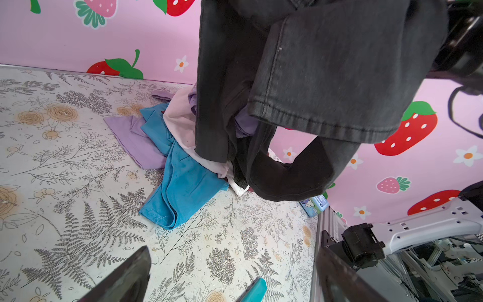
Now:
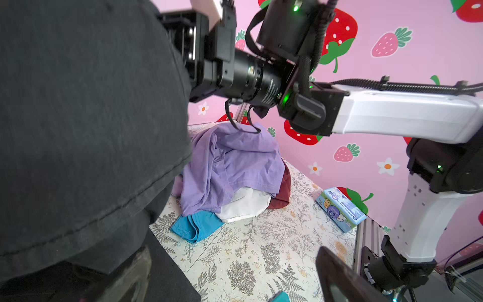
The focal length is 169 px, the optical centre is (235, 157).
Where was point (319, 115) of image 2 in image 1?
hidden
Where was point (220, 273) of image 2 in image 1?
[199, 262]
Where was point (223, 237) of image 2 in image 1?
[201, 221]
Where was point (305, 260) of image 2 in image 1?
[279, 244]
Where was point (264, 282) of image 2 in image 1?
[243, 269]
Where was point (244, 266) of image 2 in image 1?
[224, 253]
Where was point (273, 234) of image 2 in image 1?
[252, 218]
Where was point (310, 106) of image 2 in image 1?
hidden
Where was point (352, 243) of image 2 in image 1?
[315, 227]
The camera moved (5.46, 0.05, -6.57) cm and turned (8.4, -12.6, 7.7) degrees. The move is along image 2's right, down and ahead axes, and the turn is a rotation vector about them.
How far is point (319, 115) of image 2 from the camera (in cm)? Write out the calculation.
Same point in image 1: hidden, so can't triangulate
Depth by eye ≈ 21.2 cm
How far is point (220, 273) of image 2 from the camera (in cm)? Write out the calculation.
Same point in image 1: (199, 262)
Lens distortion: small, but non-square pixels can throw off triangulation
Depth by eye ≈ 33.3 cm
